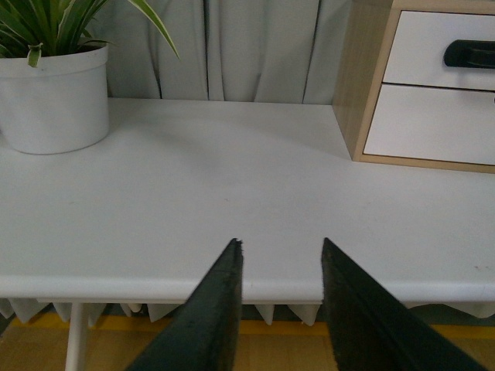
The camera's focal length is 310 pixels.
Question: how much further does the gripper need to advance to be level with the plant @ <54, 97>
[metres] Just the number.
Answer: 0.320

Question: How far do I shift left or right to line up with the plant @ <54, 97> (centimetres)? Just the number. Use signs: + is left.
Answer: 25.7

